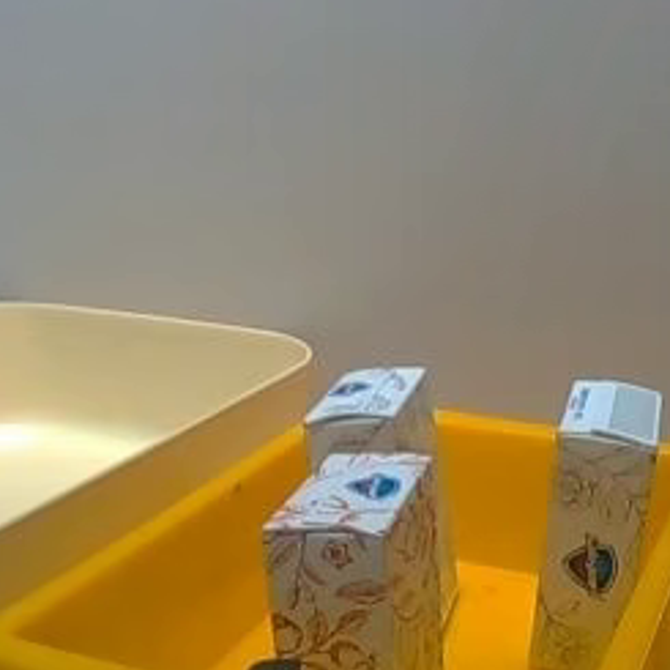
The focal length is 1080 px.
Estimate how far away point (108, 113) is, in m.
0.571
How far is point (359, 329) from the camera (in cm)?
56.4
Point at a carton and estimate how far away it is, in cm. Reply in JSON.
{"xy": [608, 436], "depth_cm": 37.1}
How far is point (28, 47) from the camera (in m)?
0.573
